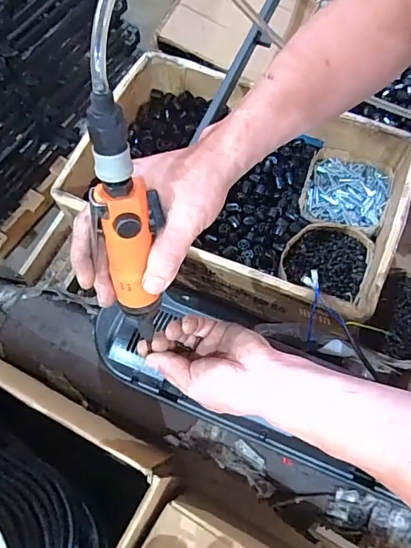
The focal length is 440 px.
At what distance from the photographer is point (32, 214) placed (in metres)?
1.610

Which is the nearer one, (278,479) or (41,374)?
(278,479)

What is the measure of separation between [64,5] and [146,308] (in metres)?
1.522

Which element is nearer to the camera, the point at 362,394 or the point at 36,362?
the point at 362,394

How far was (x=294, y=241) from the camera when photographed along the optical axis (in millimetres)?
756

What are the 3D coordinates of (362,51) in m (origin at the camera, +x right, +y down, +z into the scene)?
(0.137, -0.195, 0.379)

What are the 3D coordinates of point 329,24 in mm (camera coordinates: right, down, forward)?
(109, -218, 380)

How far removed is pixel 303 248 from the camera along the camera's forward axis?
2.503 ft

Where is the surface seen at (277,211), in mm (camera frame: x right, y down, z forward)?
(127, -111, 775)

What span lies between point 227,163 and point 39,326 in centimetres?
37.0

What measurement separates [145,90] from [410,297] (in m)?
0.607

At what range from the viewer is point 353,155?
813 millimetres

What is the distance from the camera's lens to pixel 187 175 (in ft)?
1.148

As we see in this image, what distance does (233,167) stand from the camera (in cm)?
37.1

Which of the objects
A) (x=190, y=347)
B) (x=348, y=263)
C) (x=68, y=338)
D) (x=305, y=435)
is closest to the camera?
(x=305, y=435)

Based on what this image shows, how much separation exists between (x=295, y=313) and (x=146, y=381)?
268 millimetres

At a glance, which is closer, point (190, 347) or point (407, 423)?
point (407, 423)

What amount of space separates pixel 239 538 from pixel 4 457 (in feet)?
0.838

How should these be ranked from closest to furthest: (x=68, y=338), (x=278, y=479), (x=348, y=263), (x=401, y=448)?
(x=401, y=448)
(x=278, y=479)
(x=68, y=338)
(x=348, y=263)

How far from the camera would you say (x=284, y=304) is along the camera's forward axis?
66.7cm

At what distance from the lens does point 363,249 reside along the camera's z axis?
2.458 ft

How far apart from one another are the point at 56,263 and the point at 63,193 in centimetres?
26.2

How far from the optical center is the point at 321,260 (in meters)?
0.756
